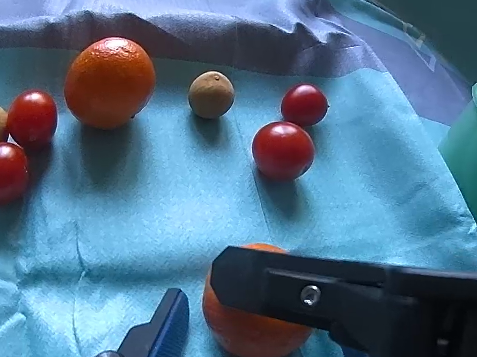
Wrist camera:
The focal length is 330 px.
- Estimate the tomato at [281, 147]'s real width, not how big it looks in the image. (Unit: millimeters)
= 32
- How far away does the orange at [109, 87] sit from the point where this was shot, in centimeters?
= 12.3
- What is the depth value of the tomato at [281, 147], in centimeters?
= 15.9
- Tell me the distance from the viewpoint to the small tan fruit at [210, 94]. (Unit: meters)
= 0.165
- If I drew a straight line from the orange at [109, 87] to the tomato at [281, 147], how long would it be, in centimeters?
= 8.6
